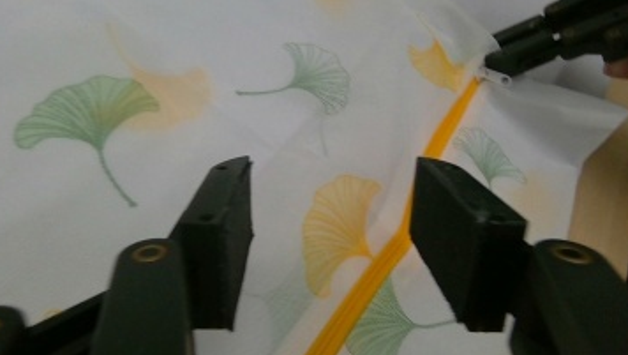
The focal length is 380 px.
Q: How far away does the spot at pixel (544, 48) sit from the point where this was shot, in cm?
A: 26.6 cm.
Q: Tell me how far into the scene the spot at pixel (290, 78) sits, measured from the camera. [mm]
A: 206 mm.
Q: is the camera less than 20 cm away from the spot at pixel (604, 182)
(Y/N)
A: N.
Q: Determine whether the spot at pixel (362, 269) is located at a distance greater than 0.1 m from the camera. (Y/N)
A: Y.
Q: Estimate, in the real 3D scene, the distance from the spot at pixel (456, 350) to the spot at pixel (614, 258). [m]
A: 0.191 m.
